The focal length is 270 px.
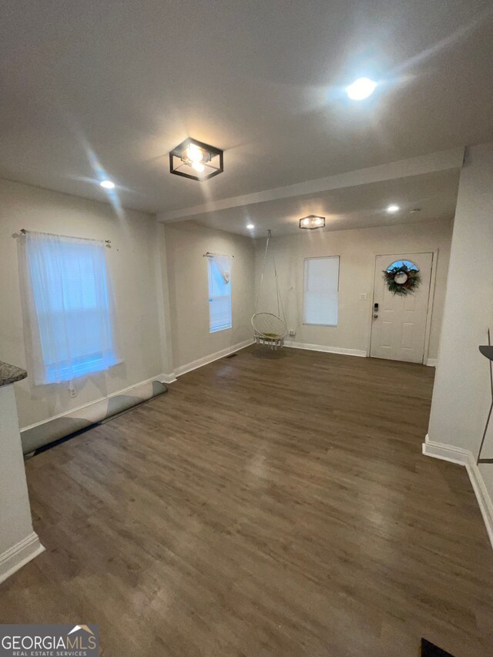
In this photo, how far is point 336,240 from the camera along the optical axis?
542cm

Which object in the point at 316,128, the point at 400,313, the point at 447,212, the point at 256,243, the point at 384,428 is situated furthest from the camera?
the point at 256,243

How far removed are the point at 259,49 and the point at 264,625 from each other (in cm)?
257

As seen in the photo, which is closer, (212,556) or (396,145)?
(212,556)

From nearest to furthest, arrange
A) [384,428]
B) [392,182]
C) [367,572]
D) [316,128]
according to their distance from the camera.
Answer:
1. [367,572]
2. [316,128]
3. [392,182]
4. [384,428]

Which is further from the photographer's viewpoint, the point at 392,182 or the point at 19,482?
the point at 392,182

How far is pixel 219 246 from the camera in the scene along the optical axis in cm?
521

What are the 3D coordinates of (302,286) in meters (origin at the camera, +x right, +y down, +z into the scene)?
(1.23, -0.94, 5.90)

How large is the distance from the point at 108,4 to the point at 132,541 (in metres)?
2.58

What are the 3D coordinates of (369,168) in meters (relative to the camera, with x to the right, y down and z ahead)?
(1.09, -1.42, 2.37)

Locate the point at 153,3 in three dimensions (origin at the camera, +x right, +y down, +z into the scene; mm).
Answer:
(-329, -1152, 946)

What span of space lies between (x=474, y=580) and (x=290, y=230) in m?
5.05

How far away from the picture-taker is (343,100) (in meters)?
1.48

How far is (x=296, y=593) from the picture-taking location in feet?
4.48

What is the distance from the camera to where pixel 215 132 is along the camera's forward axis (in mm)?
1795

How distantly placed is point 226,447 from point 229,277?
3690 mm

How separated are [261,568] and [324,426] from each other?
1.66 meters

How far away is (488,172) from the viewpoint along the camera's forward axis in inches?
76.9

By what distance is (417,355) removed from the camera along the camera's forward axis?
4934 mm

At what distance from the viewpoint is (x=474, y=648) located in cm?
116

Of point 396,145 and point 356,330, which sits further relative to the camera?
point 356,330

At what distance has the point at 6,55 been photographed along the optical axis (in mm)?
1160

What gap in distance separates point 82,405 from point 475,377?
405 centimetres
